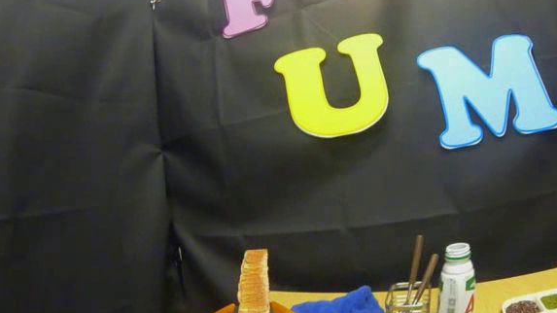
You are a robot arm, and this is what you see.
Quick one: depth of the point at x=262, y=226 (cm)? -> Roughly 88.6 centimetres
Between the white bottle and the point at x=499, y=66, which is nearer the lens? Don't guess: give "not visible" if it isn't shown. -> The white bottle
